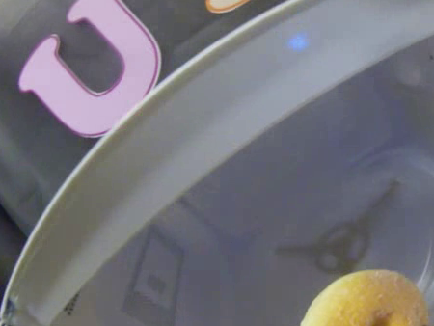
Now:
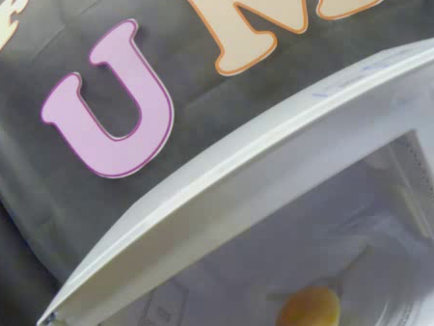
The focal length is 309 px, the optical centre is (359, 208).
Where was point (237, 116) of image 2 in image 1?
hidden
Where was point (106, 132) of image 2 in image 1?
[87, 89]
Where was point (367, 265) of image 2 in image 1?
[400, 208]
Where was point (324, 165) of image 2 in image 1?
[394, 33]
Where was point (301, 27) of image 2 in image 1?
out of view
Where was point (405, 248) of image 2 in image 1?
out of view
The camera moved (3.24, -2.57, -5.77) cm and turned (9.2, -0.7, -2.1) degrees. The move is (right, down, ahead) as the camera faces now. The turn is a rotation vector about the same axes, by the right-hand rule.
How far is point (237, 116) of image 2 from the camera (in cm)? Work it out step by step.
Match in image 1: hidden, so can't triangulate
Depth by eye: about 50.0 cm
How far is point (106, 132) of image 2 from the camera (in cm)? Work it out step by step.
Match in image 1: (87, 89)
Lens distortion: too large to triangulate
Depth by eye: about 41.8 cm
